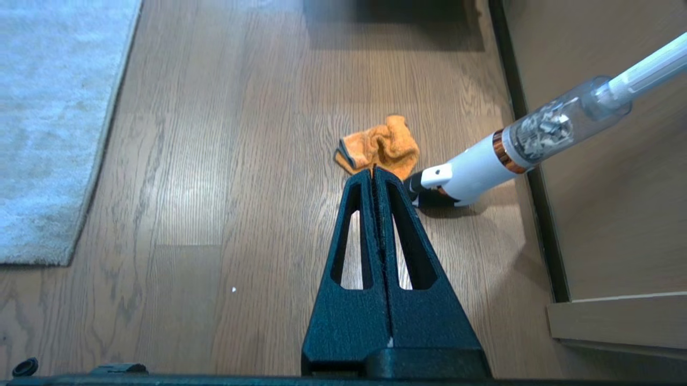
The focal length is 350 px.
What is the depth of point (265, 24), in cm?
87.1
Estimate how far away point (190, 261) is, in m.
0.653
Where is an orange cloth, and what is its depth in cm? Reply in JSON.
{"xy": [378, 145], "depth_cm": 71.4}
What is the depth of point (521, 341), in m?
0.619
